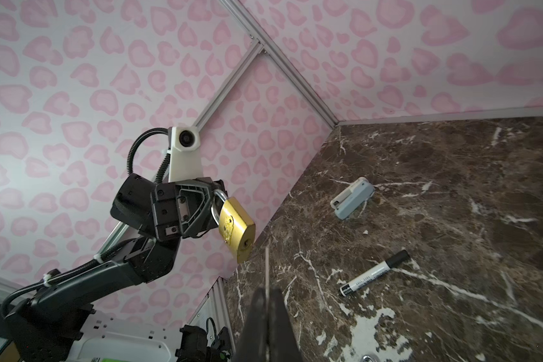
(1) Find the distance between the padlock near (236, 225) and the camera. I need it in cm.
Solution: From the lens, the padlock near (236, 225) is about 19.5 cm away.
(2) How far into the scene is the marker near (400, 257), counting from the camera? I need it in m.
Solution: Looking through the camera, the marker near (400, 257) is about 0.370 m away.
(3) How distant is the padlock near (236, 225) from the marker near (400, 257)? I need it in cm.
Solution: Going straight from the marker near (400, 257) to the padlock near (236, 225) covers 32.4 cm.
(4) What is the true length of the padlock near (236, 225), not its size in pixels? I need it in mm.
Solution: Measured along its longest side, the padlock near (236, 225) is about 71 mm.
